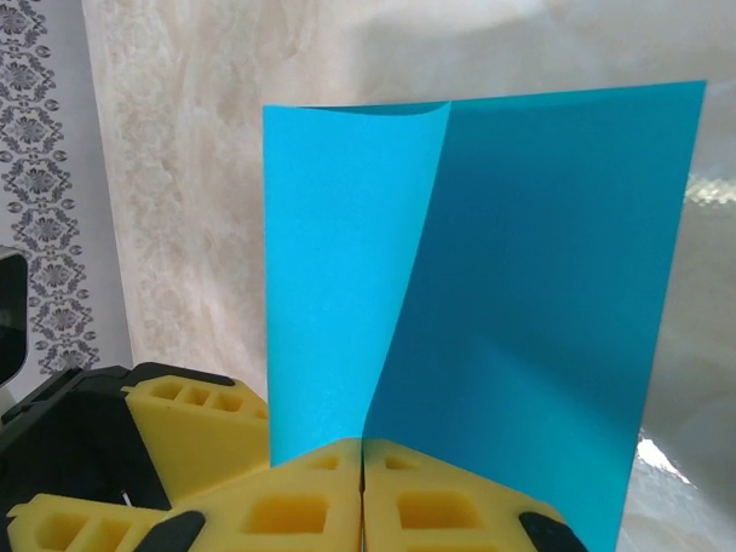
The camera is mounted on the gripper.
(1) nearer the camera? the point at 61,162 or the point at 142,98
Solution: the point at 142,98
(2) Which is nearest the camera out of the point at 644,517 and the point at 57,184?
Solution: the point at 644,517
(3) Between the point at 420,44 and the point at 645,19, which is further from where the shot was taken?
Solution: the point at 420,44
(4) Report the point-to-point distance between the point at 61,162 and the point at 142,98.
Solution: 11.7 inches
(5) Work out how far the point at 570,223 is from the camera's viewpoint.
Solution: 3.7 inches
